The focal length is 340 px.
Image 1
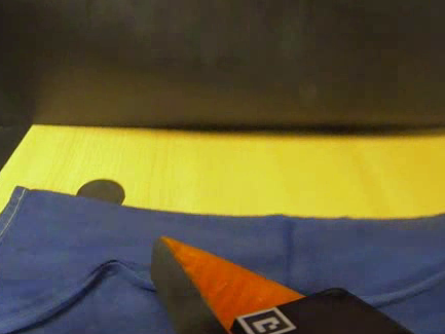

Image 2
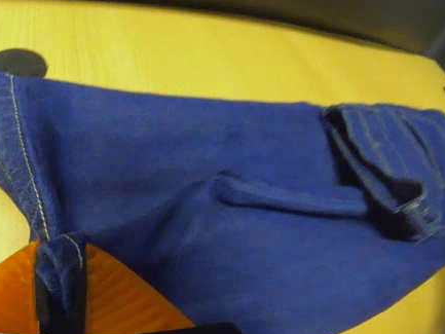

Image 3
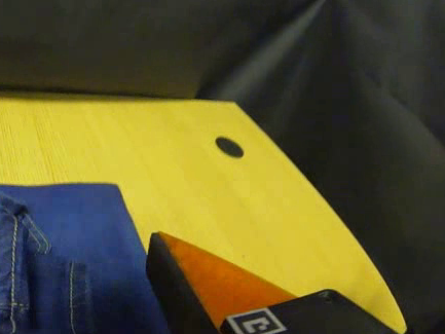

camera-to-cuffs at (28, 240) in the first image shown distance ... 372 mm
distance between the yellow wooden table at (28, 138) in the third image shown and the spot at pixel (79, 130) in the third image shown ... 74 mm
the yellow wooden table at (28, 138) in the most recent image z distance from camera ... 330 mm
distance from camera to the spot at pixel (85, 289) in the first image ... 333 mm
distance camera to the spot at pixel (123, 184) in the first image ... 501 mm
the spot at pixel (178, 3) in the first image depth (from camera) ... 426 mm
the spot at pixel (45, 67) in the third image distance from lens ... 356 mm
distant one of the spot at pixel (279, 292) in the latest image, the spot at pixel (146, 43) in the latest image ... the spot at pixel (146, 43) in the latest image
